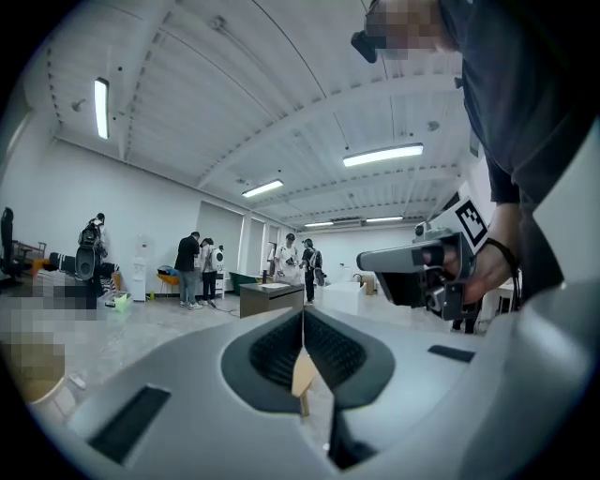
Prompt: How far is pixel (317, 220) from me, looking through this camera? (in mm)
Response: ~5184 mm

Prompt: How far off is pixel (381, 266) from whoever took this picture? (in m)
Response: ~0.144 m

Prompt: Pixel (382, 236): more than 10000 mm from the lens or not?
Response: no

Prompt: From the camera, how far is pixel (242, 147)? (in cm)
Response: ~192.6 cm

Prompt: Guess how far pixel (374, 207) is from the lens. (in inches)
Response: ~163.0 in

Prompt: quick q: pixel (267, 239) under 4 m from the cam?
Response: no

